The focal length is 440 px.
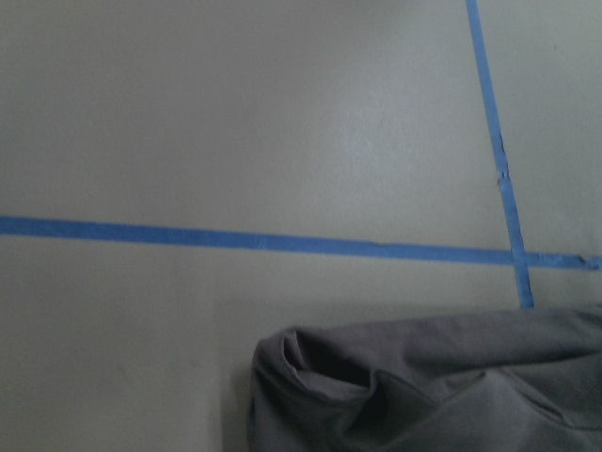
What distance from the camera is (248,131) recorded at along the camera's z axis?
0.890 ft

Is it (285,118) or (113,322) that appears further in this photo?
(285,118)

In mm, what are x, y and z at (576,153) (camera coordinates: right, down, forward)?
(203, -56, 323)

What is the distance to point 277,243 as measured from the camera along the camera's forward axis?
0.251 meters

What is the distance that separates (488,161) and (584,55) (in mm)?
156

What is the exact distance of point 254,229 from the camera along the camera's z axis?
25.1 centimetres

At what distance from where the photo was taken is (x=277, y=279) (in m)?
0.243

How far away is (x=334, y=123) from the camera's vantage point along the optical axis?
0.937 feet

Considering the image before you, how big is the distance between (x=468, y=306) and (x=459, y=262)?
27mm

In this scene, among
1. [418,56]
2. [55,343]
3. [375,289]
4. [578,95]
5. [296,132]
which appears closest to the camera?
[55,343]

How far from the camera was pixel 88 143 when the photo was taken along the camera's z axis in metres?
0.248

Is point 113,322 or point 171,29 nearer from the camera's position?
point 113,322

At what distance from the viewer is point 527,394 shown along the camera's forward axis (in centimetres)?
24.1

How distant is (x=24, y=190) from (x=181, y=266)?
0.301 ft

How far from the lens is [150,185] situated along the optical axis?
247 mm

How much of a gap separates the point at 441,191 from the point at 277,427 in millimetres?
174

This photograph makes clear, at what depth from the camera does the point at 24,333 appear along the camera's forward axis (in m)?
0.210

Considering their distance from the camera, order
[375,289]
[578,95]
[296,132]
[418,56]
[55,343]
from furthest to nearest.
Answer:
[578,95] → [418,56] → [296,132] → [375,289] → [55,343]

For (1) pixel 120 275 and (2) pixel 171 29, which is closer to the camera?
(1) pixel 120 275

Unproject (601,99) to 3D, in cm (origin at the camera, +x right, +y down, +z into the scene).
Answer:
(24.0, -10.3, 34.8)

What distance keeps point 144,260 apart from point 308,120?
0.133 metres

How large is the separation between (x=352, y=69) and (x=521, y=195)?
145 mm

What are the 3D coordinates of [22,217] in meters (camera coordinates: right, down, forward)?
(-0.146, -0.005, 0.227)
